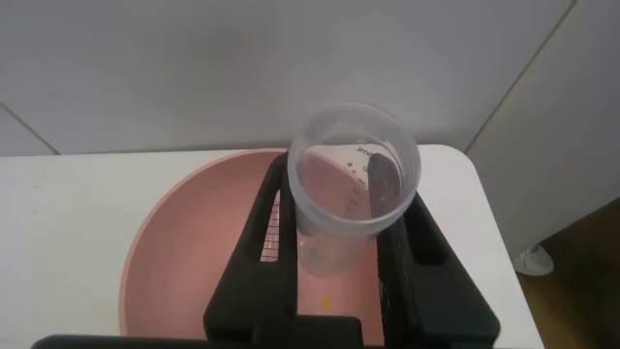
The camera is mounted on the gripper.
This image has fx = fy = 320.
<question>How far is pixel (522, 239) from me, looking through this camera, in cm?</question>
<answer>Approx. 61.5 cm.</answer>
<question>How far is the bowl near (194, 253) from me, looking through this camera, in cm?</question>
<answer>Approx. 20.5 cm.</answer>
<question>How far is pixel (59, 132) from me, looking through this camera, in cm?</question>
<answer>Approx. 26.4 cm.</answer>
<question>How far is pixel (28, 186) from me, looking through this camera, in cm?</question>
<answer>Approx. 27.1 cm.</answer>
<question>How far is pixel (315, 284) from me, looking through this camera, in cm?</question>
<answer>Approx. 21.9 cm.</answer>
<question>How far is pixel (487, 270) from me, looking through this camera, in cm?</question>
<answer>Approx. 23.7 cm.</answer>
